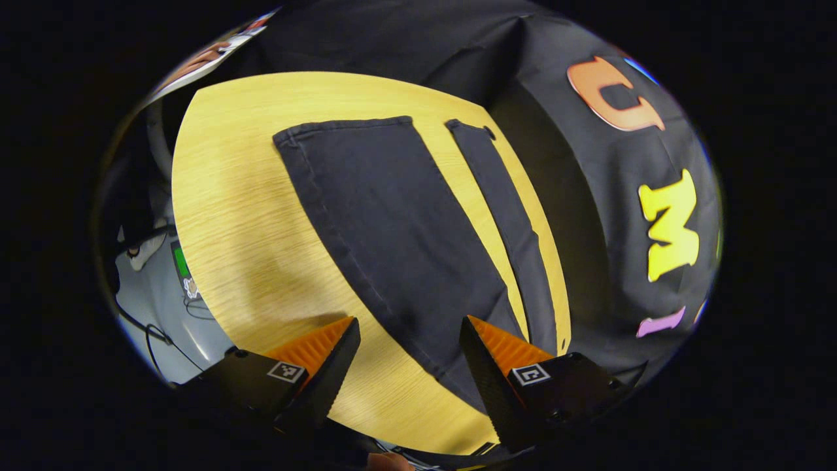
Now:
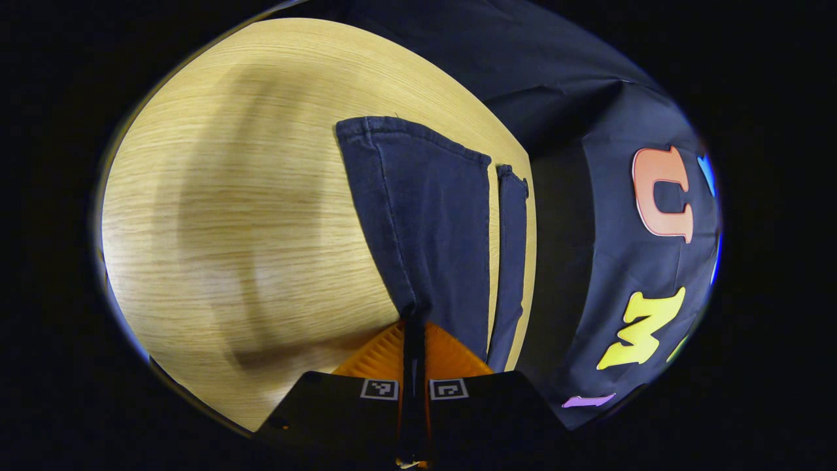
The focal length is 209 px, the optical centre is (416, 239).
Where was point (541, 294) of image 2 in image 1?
[556, 219]
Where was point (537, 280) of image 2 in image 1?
[547, 209]
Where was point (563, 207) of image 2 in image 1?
[533, 136]
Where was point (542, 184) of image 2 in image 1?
[509, 126]
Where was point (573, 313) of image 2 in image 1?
[593, 225]
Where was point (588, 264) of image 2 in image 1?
[581, 176]
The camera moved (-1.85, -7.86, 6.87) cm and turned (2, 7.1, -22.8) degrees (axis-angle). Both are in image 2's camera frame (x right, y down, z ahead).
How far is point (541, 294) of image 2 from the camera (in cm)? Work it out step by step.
Same point in image 1: (556, 219)
Lens distortion: too large to triangulate
Estimated depth ≈ 55.3 cm
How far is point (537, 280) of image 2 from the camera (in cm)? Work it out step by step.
Same point in image 1: (547, 209)
Lens distortion: too large to triangulate
Estimated depth ≈ 56.3 cm
